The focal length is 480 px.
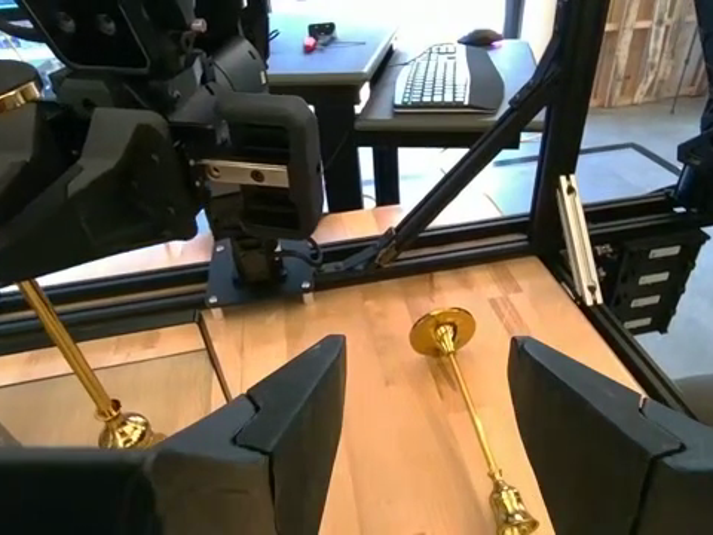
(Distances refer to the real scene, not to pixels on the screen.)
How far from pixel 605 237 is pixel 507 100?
1.219 feet

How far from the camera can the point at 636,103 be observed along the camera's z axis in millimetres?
3285

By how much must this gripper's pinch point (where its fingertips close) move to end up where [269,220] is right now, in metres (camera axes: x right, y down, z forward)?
(-0.055, -0.041, 0.114)

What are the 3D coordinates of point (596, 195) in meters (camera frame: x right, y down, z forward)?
(1.206, -0.362, 2.349)

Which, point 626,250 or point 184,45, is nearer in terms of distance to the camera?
point 184,45

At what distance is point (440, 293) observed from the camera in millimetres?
573

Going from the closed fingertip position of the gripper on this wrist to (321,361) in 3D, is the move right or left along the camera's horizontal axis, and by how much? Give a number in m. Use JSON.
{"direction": "left", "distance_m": 0.022}

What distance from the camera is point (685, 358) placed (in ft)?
4.817

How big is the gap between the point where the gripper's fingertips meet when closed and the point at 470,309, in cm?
45.4

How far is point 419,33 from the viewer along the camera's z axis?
1266 mm

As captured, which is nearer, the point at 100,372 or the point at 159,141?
the point at 159,141

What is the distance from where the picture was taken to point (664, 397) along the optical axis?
16.83 inches

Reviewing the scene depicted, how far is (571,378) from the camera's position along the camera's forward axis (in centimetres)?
8.0

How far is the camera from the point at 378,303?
1.860 feet

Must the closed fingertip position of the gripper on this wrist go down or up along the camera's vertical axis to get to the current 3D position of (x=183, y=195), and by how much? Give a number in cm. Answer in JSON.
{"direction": "up", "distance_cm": 5.1}

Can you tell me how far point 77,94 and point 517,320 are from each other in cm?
45.4

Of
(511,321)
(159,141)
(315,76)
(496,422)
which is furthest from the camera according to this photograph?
(315,76)

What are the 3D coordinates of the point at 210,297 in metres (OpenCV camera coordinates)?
(-0.170, 0.036, 0.570)

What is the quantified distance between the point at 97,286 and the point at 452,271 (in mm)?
439

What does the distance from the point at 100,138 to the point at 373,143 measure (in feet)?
2.398

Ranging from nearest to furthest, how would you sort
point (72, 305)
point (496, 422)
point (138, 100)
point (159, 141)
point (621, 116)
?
point (159, 141) → point (138, 100) → point (496, 422) → point (72, 305) → point (621, 116)

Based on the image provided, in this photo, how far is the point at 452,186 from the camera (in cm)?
54.0

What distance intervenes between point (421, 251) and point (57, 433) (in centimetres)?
43.9

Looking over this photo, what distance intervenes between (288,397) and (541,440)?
0.157ft

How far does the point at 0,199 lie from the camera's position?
6.85 inches

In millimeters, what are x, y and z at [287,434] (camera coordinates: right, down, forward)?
(-9, 22, 64)

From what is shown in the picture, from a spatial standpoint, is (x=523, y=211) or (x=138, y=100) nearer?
(x=138, y=100)
